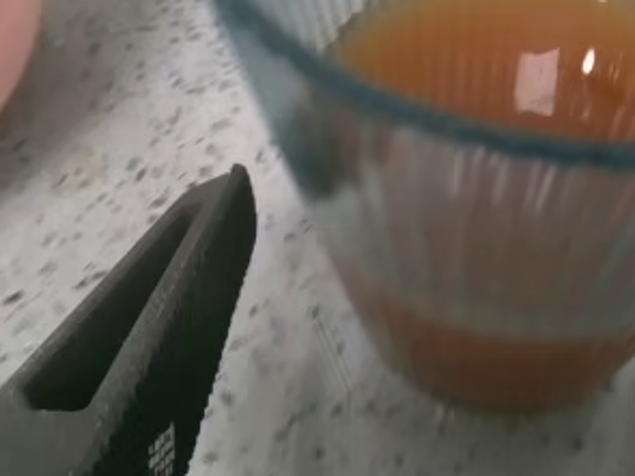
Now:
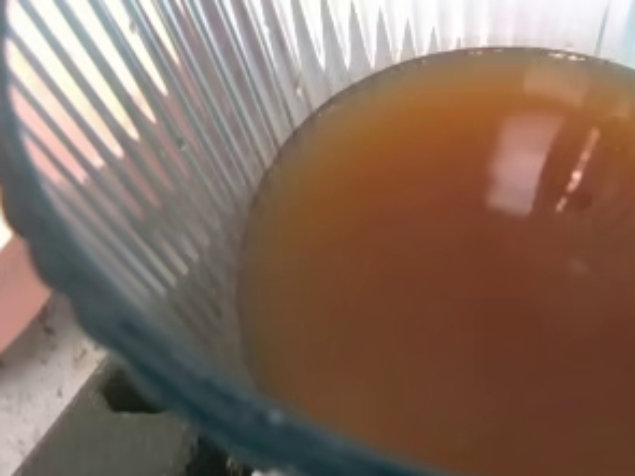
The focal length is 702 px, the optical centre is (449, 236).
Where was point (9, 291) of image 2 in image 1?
out of view
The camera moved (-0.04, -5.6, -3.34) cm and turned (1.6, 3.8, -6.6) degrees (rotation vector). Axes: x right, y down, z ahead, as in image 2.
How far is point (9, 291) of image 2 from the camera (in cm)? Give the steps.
In image 1: out of view, so can't triangulate
Depth ≈ 15.2 cm
